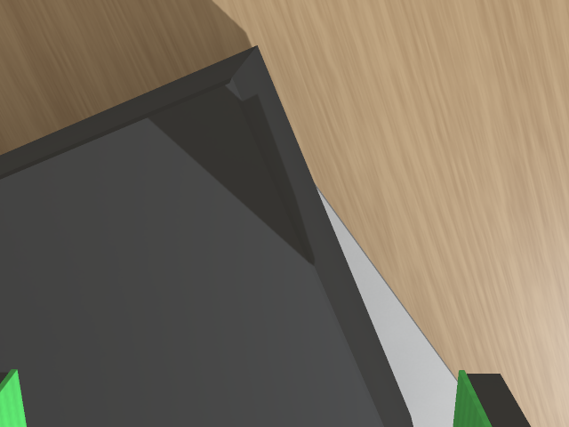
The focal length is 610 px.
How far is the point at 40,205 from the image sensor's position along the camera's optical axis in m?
0.132

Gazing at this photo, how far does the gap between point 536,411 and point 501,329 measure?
0.131ft

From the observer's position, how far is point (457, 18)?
18.4 centimetres

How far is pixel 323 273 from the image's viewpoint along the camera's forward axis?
0.477 feet

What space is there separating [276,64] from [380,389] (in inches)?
4.03

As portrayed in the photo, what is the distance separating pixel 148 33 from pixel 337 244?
90 millimetres

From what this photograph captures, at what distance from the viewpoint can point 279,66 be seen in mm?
191

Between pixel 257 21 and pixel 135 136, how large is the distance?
0.077 metres

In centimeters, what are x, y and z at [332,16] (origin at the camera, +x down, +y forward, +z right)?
(-6.0, 18.5, 1.4)

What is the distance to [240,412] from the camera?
15.0 centimetres

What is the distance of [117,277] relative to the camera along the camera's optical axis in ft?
0.453

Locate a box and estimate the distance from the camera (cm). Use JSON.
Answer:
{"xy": [148, 273], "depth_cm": 13.7}

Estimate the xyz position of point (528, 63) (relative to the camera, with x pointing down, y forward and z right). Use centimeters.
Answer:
(-4.6, 18.8, 7.5)

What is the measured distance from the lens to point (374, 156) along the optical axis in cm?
20.0

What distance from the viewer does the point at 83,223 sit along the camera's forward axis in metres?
0.134
